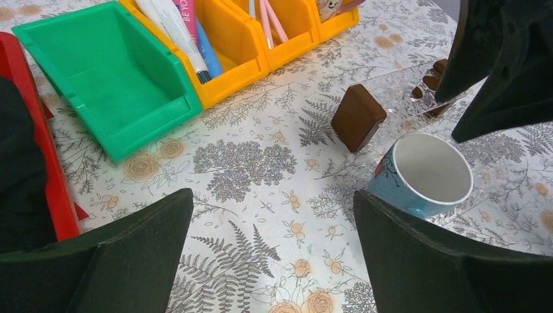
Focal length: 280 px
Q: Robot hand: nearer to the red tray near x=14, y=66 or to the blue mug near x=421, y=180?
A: The blue mug
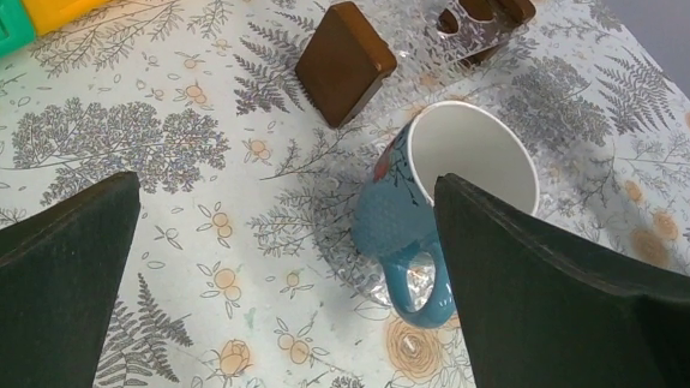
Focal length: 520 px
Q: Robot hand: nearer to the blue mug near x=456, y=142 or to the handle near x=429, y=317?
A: The handle
